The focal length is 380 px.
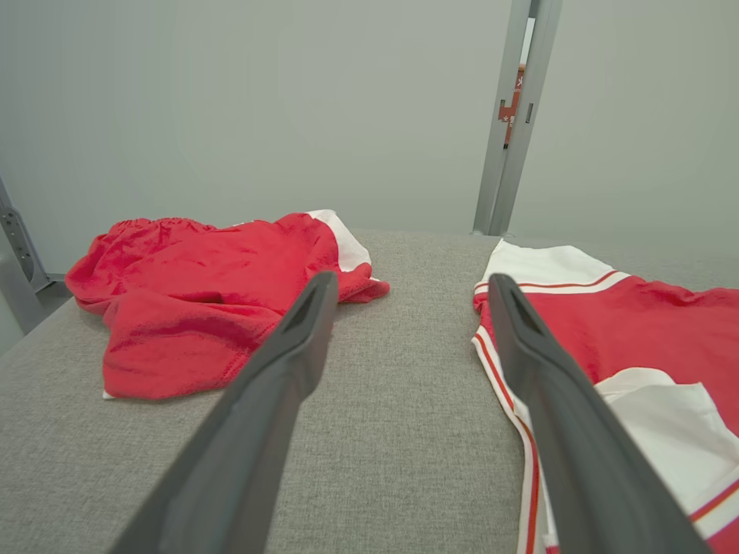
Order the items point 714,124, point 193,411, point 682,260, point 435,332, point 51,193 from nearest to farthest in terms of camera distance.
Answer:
point 193,411, point 435,332, point 682,260, point 714,124, point 51,193

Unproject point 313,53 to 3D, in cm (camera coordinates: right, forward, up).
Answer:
(-9.4, 62.8, 37.9)

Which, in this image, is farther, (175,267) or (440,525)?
(175,267)

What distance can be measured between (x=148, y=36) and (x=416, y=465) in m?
0.77

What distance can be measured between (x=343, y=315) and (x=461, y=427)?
0.424ft

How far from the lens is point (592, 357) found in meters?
0.26

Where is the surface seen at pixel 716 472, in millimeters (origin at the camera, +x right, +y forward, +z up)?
(187, 183, -107)

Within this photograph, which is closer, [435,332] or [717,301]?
[435,332]

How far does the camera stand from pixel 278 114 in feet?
2.24

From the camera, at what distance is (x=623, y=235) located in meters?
0.76

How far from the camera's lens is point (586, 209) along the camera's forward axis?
73.5cm

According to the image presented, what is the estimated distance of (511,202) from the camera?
29.25 inches

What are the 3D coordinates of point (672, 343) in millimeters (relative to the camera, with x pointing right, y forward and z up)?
(244, 281, -54)

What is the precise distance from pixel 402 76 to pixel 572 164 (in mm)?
366

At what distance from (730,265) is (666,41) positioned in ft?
1.38

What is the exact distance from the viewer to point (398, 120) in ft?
2.22

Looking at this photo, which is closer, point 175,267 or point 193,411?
point 193,411

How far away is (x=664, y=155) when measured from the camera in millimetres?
667

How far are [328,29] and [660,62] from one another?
575 millimetres

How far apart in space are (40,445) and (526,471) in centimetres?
27.5

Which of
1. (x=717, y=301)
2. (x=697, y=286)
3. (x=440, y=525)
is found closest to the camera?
(x=440, y=525)

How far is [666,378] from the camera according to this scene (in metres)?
0.20

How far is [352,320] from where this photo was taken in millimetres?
307
